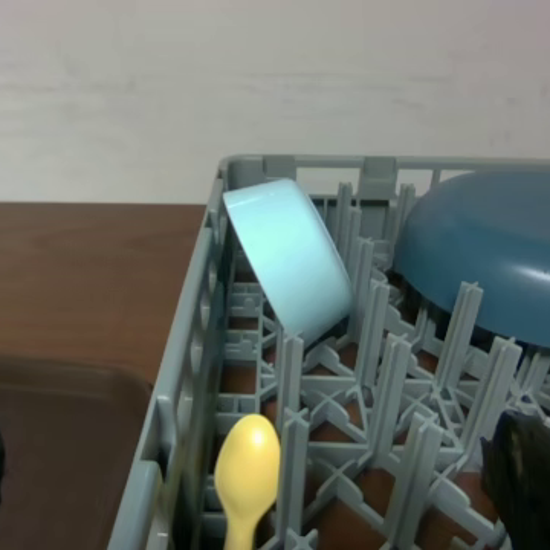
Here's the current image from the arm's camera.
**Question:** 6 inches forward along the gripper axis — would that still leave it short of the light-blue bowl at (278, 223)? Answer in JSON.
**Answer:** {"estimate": true}

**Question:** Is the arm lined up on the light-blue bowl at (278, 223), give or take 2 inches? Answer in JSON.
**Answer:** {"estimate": true}

